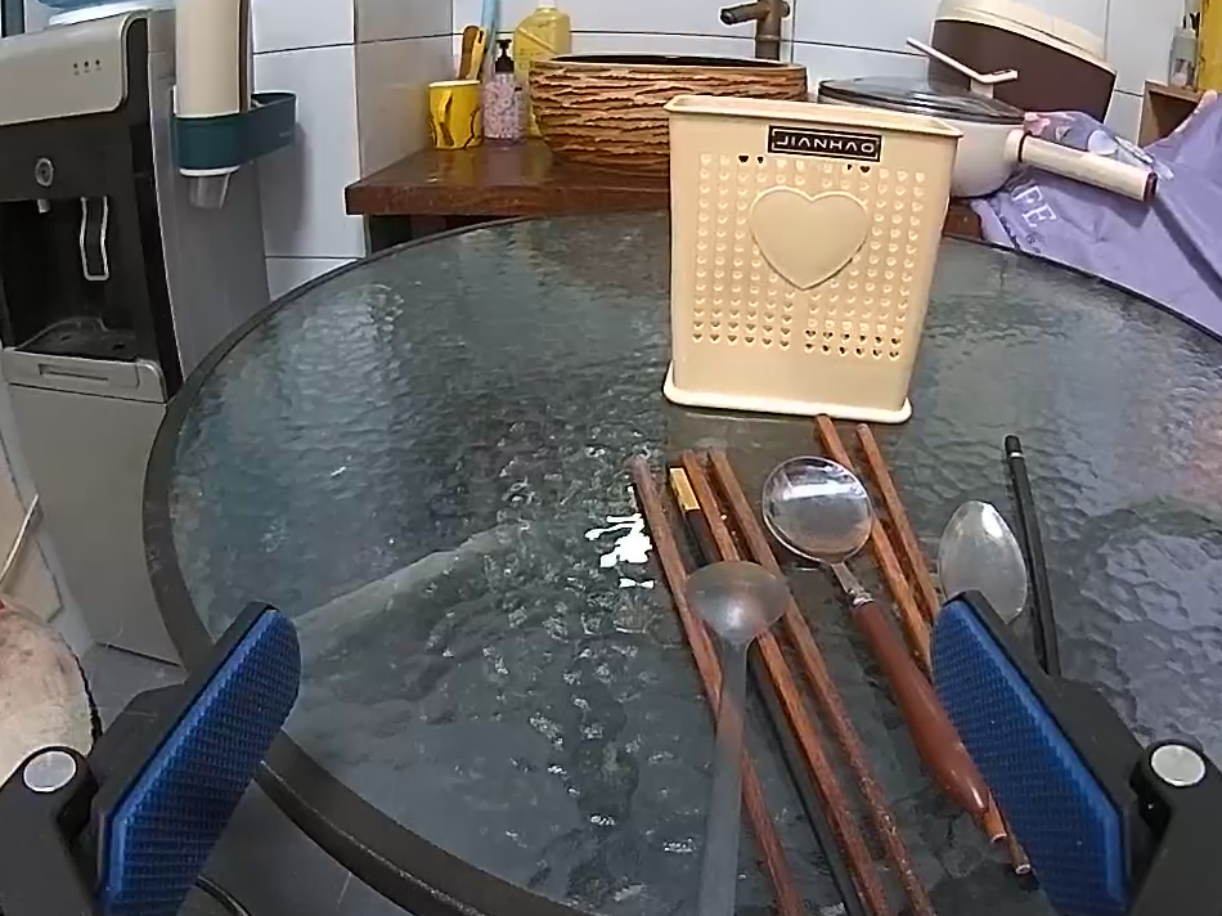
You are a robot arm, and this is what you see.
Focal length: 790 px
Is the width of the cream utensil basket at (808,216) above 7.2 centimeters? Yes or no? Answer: Yes
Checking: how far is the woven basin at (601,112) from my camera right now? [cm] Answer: 92.6 centimeters
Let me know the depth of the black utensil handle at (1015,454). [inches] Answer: 14.2 inches
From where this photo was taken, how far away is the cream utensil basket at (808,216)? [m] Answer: 0.361 meters
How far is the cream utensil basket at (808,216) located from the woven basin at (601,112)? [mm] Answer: 625 millimeters
